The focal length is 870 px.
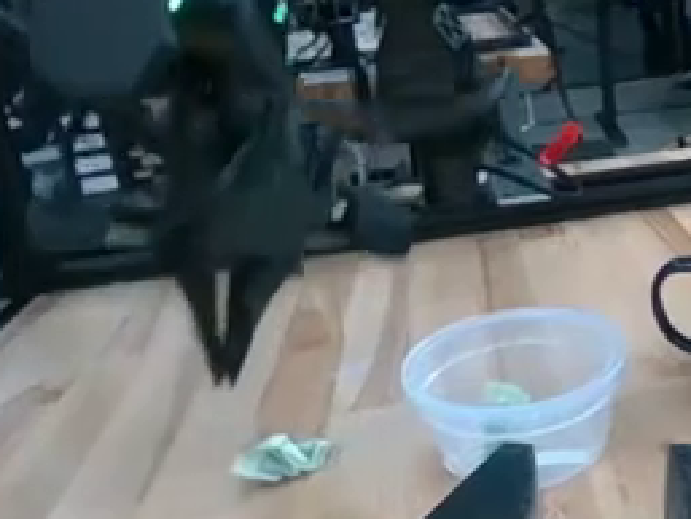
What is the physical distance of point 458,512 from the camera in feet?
0.272

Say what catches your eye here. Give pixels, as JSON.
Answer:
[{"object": "handle", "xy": [668, 305]}]

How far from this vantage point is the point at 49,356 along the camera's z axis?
676mm

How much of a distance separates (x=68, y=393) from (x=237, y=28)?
302 millimetres

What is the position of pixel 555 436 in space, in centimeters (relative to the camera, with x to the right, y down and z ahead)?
(9.2, 7.8, 37.2)

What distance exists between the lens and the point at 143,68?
360 millimetres

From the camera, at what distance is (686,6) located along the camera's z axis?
144.83 inches

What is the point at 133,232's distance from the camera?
460mm

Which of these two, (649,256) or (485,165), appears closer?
(649,256)

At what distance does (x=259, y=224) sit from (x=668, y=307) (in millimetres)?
277

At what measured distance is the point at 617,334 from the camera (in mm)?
397

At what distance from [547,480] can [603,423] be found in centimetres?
3.7

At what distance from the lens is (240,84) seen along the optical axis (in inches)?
16.00

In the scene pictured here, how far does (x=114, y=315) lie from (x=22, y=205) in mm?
135

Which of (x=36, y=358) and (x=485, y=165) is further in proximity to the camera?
(x=485, y=165)

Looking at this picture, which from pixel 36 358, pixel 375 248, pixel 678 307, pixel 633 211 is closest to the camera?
pixel 375 248

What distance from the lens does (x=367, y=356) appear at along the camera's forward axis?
568 mm

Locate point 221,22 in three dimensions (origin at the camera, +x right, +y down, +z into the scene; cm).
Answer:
(-4.8, -9.8, 39.8)
